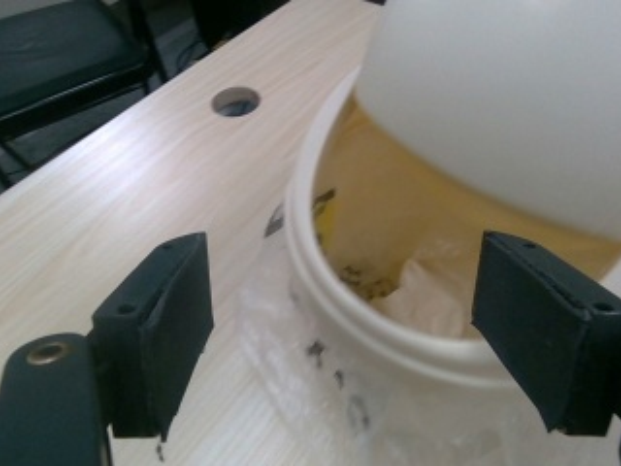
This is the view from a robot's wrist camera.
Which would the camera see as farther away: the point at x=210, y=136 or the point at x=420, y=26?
Looks like the point at x=210, y=136.
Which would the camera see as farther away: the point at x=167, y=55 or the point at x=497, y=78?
Looks like the point at x=167, y=55.
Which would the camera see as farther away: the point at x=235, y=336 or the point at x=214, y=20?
Looks like the point at x=214, y=20.
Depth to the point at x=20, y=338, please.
Somewhere near 0.278 meters.
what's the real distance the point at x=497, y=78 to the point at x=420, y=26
0.028 meters or so.
